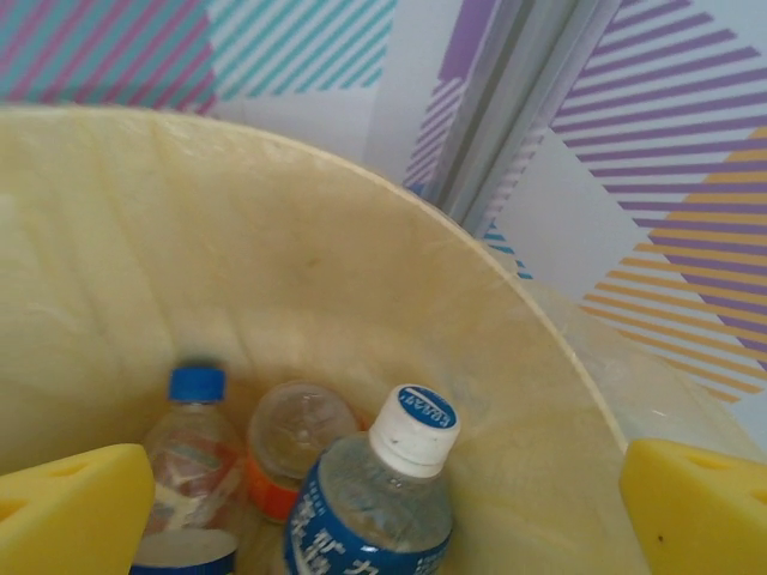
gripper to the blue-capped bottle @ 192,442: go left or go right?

That's left.

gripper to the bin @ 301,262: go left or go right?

That's left.

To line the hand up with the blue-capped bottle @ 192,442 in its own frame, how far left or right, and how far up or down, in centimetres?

Move 10.2 cm to the left and 11.3 cm down.

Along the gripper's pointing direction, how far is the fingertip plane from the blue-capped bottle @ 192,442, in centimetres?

Close to 12.1 cm.

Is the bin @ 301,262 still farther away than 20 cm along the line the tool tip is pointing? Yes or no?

no

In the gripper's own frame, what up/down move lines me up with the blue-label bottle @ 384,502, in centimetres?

In gripper coordinates, the vertical correction needed to align with the blue-label bottle @ 384,502 is 7.7 cm down.

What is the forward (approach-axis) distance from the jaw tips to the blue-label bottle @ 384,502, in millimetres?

About 55 mm.

